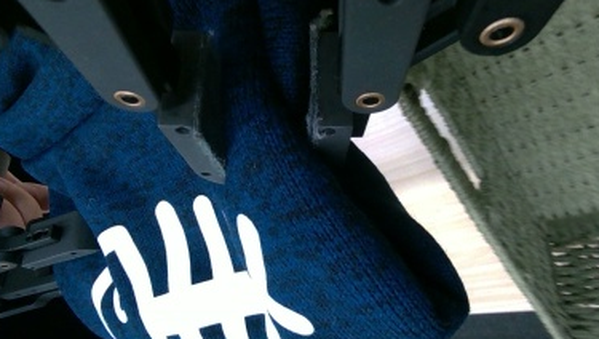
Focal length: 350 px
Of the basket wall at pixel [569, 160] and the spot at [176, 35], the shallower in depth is the spot at [176, 35].
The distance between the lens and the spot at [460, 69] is 26 centimeters.
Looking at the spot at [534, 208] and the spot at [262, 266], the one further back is the spot at [534, 208].
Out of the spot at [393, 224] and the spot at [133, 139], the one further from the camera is the spot at [133, 139].
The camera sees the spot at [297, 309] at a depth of 9 centimeters.
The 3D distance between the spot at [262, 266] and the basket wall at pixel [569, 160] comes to 29 centimeters.
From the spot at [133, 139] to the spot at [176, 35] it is 6 centimeters.
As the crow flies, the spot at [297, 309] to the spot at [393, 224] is 3 centimeters.
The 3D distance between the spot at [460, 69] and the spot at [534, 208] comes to 15 centimeters.
